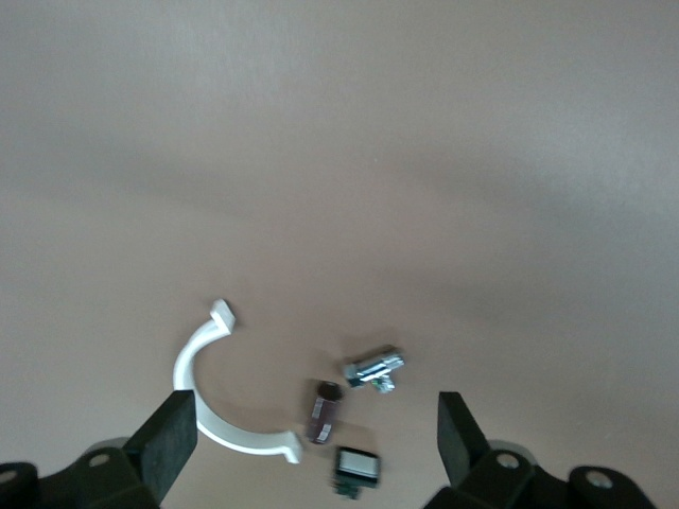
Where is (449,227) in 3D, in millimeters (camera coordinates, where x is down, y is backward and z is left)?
(-29, -374, -97)

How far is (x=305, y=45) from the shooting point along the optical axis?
32.8 centimetres

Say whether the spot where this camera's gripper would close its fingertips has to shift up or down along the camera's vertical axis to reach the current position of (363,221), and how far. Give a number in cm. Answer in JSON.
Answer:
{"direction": "up", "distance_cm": 9.7}

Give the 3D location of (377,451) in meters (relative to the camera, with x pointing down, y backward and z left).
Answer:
(0.220, -0.469, -0.039)

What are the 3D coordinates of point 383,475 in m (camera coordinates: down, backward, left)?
(0.255, -0.481, -0.048)

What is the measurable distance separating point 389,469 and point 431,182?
33.4 centimetres

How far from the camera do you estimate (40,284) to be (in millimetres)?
419

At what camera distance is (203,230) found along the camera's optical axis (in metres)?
0.388

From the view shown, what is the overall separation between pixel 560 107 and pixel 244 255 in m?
0.304

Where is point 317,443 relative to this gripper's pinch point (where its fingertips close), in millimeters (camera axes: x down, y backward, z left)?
(134, -270, 16)

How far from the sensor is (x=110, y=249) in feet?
1.315

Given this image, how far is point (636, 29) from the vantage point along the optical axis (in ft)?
1.023

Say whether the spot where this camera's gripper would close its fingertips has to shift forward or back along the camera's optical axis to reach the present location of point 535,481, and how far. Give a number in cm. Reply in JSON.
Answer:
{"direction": "back", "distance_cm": 6.4}

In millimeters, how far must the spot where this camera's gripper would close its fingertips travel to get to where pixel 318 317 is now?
249

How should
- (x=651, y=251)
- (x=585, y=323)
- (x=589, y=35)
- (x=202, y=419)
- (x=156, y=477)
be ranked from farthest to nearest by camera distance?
(x=202, y=419) → (x=585, y=323) → (x=651, y=251) → (x=589, y=35) → (x=156, y=477)

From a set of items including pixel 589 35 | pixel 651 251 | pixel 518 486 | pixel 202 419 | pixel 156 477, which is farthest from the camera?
pixel 202 419

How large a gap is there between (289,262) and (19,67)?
0.924 ft

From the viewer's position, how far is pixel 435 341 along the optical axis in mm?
415

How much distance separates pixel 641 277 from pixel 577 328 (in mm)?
73

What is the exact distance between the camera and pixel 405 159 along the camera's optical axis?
35.5 centimetres

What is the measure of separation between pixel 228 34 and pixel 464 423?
334 millimetres

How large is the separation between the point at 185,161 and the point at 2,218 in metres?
0.198

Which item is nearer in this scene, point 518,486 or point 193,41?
point 518,486

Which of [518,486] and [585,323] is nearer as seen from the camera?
[518,486]

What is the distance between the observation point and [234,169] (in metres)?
0.366

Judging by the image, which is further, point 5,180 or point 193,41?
point 5,180

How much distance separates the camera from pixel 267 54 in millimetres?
332
